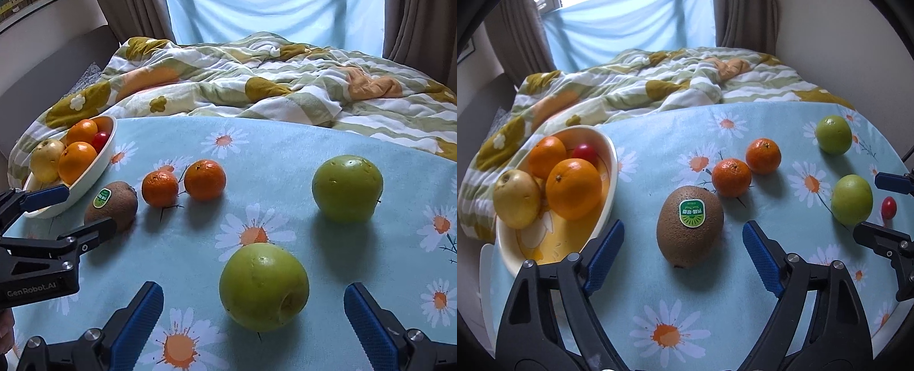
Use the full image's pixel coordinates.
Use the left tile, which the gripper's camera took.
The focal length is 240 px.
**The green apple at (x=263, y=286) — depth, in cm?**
11 cm

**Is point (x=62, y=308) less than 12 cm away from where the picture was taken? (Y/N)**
N

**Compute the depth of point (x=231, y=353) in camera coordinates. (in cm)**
13 cm

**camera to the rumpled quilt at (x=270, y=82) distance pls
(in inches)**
26 in

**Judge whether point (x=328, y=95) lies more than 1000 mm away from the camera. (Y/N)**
N

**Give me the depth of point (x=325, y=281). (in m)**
0.15 m

